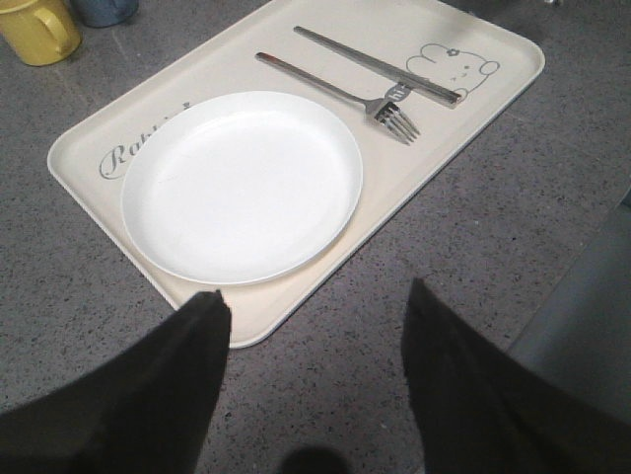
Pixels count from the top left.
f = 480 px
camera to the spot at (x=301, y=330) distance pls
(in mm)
Approx. 315mm
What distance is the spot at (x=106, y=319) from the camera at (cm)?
Approx. 33.2cm
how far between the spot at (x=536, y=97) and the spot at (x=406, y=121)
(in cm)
Approx. 11.3cm
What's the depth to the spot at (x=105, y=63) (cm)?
Approx. 49.7cm
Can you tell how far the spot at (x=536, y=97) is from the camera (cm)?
Approx. 41.1cm
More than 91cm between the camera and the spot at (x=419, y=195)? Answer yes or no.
No
